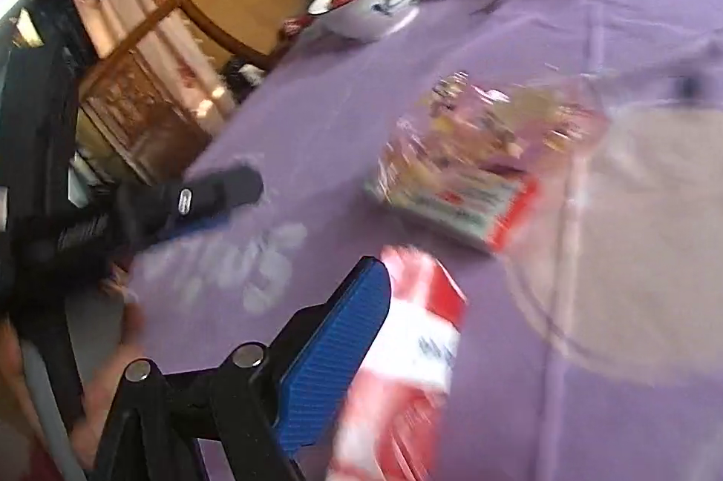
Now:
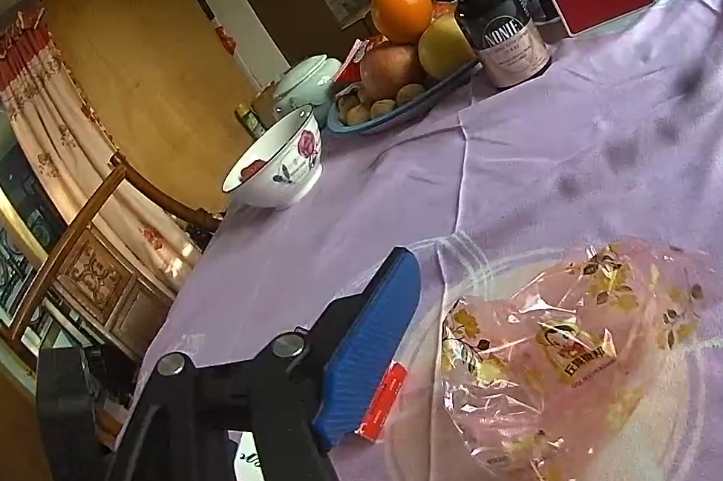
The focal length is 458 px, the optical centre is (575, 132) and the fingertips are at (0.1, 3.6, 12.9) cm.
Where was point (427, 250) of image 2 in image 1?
[564, 83]
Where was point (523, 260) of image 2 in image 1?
[666, 104]
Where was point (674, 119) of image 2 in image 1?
out of view
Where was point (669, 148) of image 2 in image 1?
out of view
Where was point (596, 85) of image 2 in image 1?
out of view
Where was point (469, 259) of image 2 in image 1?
[612, 96]
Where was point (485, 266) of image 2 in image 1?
[628, 103]
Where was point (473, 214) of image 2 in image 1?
[609, 60]
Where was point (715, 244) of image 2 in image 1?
out of view
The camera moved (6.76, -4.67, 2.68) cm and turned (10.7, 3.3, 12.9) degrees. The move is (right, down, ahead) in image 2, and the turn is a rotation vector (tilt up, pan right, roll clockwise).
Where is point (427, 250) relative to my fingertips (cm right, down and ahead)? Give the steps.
In image 1: (564, 83)
Lens distortion: too large to triangulate
Depth: about 27.9 cm
Right of the camera: about -9.6 cm
Down from the camera: about 7.7 cm
Offset = (right, down, depth) - fingertips = (-9.6, 7.7, 27.9) - (0.1, 3.6, 12.9) = (-9.7, 4.1, 15.0) cm
Between the fingers? no
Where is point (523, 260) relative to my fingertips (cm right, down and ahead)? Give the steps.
In image 1: (666, 104)
Lens distortion: small
Corrected for the turn = (666, 104) rotated by (-10.7, -3.3, -12.9) degrees = (640, 172)
Parallax in x = 640 - 523 = 117 px
Pixels from centre = 640 - 575 = 65 px
Depth = (focal length * move right - pixels from centre * move ahead) / parallax = (458 * 6.76 - 65 * 2.68) / 117 = (3096.08 - 174.2) / 117 = 2921.88 / 117 = 25.0 cm
Right of the camera: about -2.9 cm
Down from the camera: about 7.2 cm
Offset = (right, down, depth) - fingertips = (-2.9, 7.2, 25.0) - (0.1, 3.6, 12.9) = (-3.0, 3.6, 12.1) cm
Between the fingers? no
